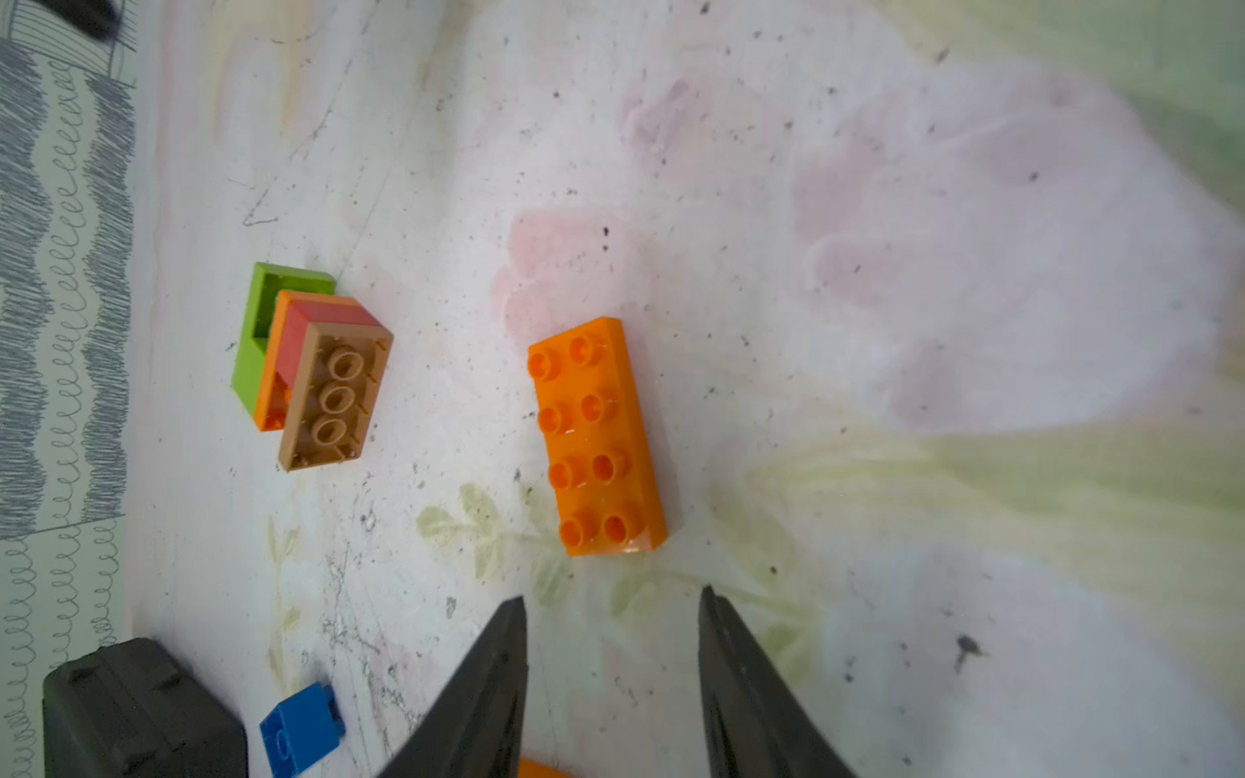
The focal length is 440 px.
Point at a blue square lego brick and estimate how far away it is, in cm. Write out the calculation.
Pixel: (305, 727)
Edge pixels: (265, 751), (337, 711)
Apparent span = sqrt((337 - 265)^2 + (751 - 711)^2) = 82 px
Actual span: about 4.1 cm
Distance from the camera = focal length * actual span / apparent span = 440 * 4.1 / 82 = 22.0 cm
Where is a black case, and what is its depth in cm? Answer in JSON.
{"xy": [131, 717], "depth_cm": 30.1}
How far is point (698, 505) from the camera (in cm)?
12.4
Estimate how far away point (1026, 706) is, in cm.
8.7
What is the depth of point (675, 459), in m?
0.127
